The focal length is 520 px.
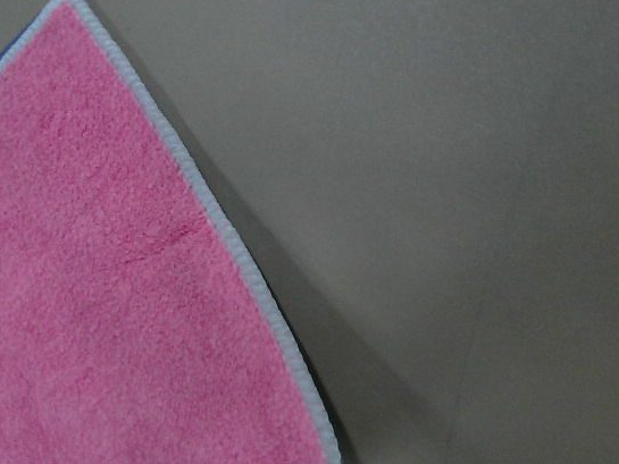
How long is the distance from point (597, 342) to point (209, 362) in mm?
128

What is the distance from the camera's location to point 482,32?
17.2cm

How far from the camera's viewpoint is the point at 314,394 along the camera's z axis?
182mm

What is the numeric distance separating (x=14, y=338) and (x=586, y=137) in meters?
0.236

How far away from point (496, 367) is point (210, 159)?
12.5 centimetres

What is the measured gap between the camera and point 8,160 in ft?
0.768

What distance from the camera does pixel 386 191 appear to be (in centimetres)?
18.0

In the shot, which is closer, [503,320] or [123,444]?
[503,320]

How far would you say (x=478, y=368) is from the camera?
0.552 ft

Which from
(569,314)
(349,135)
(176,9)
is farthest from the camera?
(176,9)

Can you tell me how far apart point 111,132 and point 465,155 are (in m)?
0.141

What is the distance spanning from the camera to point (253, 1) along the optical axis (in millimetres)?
200

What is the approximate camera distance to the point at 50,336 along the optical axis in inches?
8.63

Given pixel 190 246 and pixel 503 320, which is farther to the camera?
pixel 190 246

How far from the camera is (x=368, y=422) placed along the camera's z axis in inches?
7.04

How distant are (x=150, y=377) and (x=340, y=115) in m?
0.123

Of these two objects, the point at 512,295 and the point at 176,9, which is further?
the point at 176,9

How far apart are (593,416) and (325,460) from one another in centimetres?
8.3

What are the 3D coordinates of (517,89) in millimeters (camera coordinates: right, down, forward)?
(66, -45, 167)

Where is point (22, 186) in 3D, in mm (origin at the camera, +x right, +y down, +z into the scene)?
(-128, -20, 230)

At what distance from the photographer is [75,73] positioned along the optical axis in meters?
0.225

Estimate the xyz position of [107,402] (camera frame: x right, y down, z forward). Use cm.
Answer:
(-8.1, 6.8, 20.8)

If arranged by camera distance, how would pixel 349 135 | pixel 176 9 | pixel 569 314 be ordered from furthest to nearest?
1. pixel 176 9
2. pixel 349 135
3. pixel 569 314
